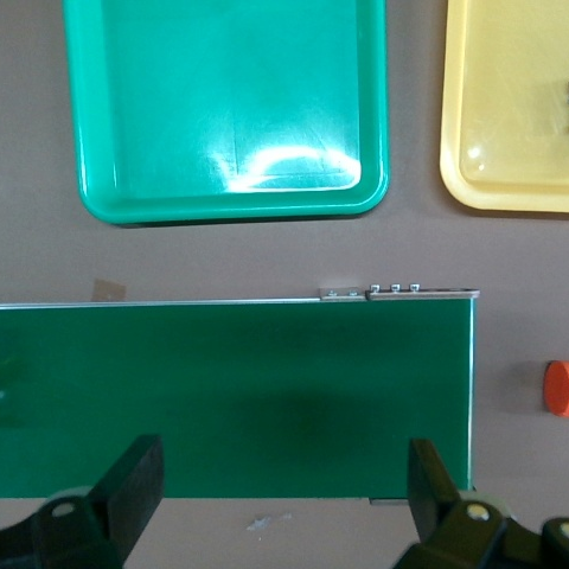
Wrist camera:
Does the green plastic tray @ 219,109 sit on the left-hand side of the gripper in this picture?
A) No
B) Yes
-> B) Yes
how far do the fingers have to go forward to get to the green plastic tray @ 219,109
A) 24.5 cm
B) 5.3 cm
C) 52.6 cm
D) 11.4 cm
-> A) 24.5 cm
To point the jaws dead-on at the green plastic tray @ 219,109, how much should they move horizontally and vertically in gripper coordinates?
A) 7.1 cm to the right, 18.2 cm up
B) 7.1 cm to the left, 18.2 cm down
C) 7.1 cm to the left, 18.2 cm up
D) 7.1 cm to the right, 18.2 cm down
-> C) 7.1 cm to the left, 18.2 cm up
